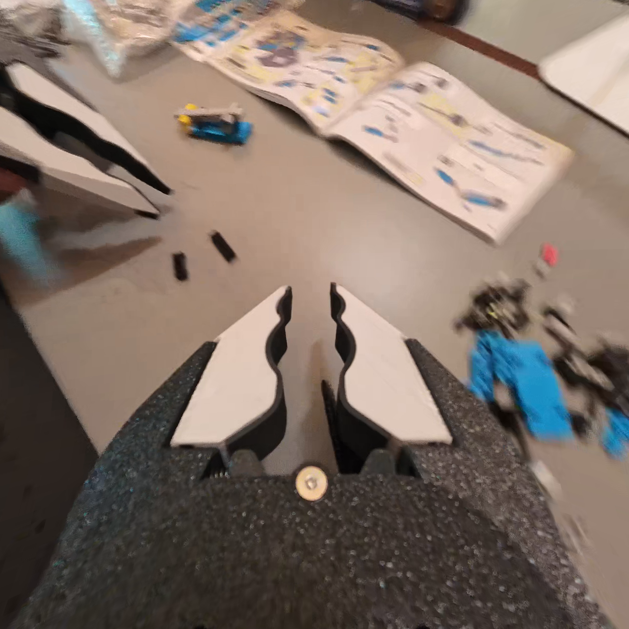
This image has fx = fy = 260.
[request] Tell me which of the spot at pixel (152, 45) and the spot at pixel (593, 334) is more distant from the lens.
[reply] It's the spot at pixel (152, 45).
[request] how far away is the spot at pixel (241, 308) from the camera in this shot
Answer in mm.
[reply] Close to 199 millimetres.
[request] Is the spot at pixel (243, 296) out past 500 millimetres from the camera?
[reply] No.
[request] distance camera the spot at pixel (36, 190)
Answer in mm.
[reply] The spot at pixel (36, 190) sits about 183 millimetres away.
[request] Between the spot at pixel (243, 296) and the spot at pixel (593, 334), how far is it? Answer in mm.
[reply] It comes to 246 millimetres.
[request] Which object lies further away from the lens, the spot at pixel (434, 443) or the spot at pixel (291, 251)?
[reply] The spot at pixel (291, 251).
